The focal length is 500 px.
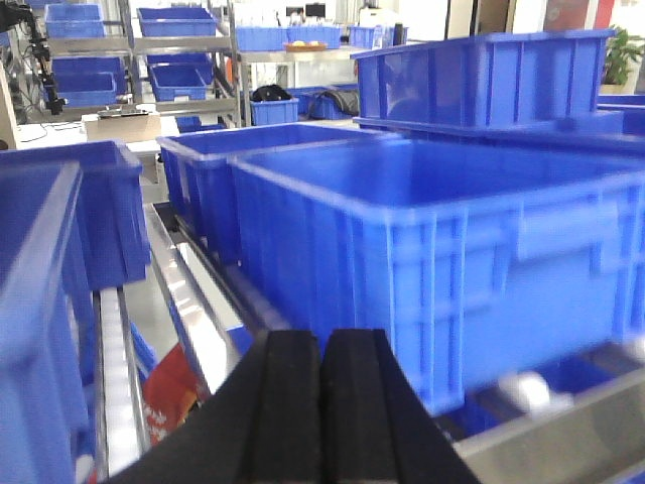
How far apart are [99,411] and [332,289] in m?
0.231

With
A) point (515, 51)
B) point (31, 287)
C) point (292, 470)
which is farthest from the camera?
point (515, 51)

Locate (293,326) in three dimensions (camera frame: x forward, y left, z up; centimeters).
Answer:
(53.6, 1.8, -11.5)

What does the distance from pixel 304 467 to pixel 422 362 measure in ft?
1.117

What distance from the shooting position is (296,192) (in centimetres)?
46.9

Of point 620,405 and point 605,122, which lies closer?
point 620,405

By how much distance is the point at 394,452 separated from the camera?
7.6 centimetres

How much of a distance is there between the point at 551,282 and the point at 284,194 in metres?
0.256

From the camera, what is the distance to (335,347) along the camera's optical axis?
106mm

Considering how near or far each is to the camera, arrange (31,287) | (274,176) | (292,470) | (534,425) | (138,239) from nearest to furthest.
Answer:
(292,470) → (31,287) → (534,425) → (274,176) → (138,239)

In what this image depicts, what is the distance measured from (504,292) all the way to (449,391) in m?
0.093

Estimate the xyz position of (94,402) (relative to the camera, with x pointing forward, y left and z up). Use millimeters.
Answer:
(453, 196, -166)

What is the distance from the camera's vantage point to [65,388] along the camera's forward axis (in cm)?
33.5

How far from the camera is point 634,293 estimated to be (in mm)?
467

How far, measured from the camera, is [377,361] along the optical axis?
10.2 cm

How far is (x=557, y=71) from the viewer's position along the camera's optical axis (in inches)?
36.06

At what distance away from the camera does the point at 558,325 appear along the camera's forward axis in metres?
0.441

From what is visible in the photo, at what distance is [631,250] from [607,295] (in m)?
0.046

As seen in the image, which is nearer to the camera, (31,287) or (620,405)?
(31,287)

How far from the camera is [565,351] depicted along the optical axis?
0.457 metres

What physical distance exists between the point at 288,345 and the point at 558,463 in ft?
1.245

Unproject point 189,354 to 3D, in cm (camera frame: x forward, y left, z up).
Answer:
(53.1, 12.9, -14.4)
